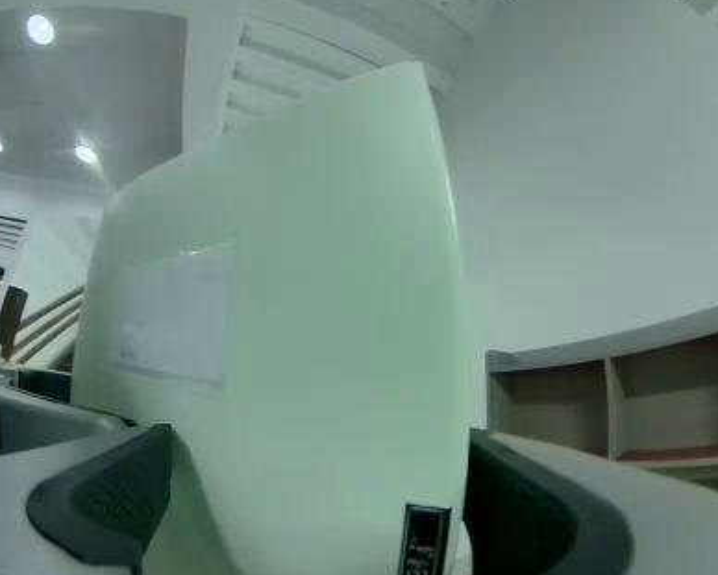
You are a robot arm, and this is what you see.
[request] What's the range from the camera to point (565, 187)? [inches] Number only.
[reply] 31.8
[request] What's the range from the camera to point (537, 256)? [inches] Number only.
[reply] 34.3
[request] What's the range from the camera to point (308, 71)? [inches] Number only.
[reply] 58.9
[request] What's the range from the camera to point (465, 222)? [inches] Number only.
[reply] 46.8
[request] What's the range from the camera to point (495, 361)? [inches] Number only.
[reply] 31.9
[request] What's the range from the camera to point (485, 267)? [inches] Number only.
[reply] 41.3
